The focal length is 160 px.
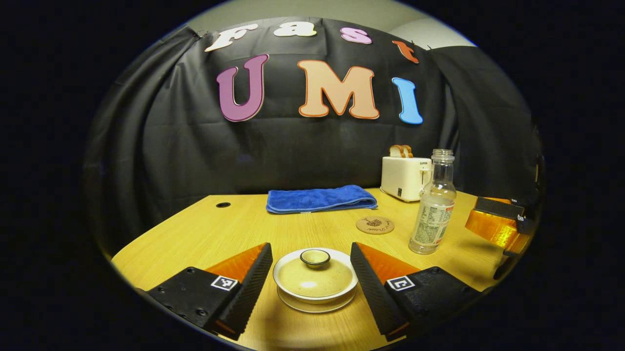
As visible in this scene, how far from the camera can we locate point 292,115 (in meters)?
0.57

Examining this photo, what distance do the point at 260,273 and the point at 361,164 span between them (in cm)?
62.8

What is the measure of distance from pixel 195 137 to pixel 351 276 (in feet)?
2.57

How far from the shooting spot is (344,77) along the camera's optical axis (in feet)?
1.76

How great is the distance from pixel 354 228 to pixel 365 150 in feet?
1.38

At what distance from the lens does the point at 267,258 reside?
129mm

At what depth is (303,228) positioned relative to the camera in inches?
13.91

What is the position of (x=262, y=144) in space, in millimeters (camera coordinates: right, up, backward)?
(-201, 158, -601)

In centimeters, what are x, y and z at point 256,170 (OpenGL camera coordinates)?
(-23.5, 4.0, -62.9)

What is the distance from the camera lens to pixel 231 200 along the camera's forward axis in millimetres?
585

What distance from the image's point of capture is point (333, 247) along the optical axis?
0.27 meters

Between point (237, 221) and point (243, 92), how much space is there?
568 mm

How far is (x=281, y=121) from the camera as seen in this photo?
580 millimetres

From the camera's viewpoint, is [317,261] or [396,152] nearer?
[317,261]

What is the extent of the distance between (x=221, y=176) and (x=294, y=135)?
38.0cm

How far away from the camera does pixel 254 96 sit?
1.644 ft

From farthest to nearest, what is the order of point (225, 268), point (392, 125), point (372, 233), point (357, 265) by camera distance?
1. point (392, 125)
2. point (372, 233)
3. point (357, 265)
4. point (225, 268)

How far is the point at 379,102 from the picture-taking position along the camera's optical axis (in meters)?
0.58

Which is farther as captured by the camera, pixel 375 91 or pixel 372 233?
pixel 375 91

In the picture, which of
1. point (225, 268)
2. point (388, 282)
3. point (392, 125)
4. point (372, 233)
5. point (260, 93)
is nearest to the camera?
point (388, 282)

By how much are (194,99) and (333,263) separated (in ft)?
2.83

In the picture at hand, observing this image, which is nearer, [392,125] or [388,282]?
[388,282]

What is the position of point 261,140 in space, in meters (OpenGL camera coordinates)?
(-0.205, 0.176, -0.596)
